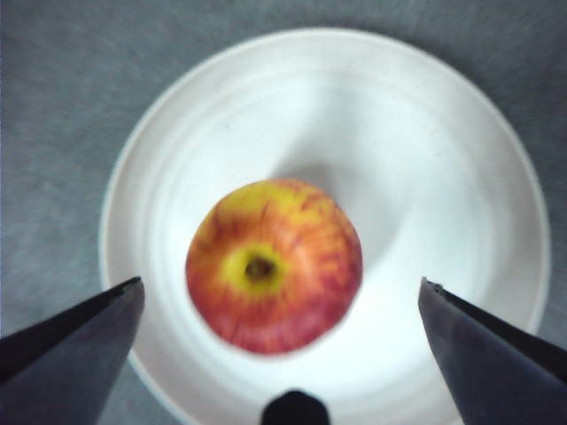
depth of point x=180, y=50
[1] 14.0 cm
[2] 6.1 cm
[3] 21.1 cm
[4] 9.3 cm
3
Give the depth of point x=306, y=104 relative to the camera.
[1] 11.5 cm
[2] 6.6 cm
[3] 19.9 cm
3
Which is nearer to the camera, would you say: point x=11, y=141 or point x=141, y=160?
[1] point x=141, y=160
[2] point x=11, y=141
1
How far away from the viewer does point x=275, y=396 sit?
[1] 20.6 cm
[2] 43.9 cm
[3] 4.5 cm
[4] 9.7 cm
1
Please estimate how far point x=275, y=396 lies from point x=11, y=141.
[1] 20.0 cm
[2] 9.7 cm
1
